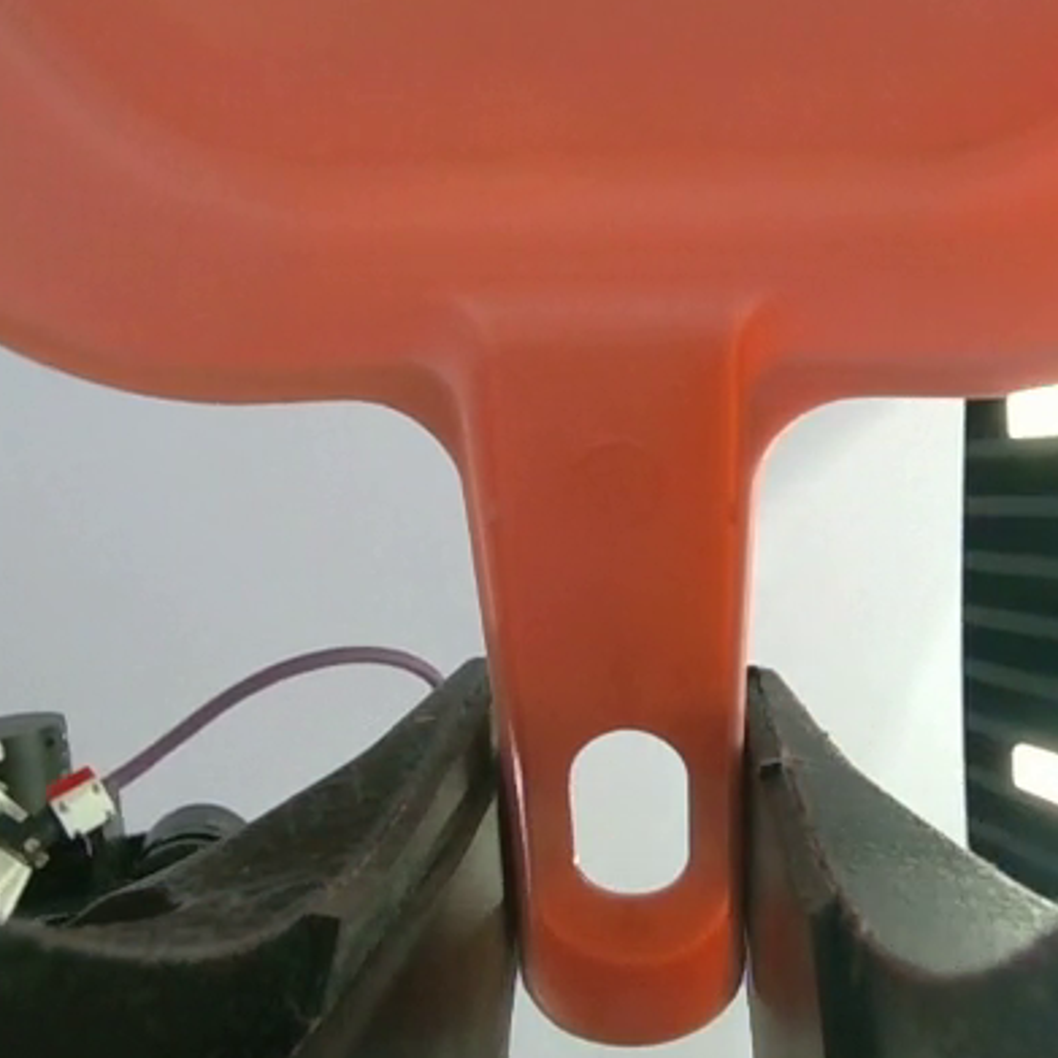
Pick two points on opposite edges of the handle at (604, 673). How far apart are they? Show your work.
Physical size ≈ 2.3 cm
Edge pixels: (493, 673), (740, 673)
Size in the image = 740 − 493 = 247 px
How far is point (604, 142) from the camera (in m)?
0.098
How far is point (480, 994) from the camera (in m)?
0.100
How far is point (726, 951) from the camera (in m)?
0.122
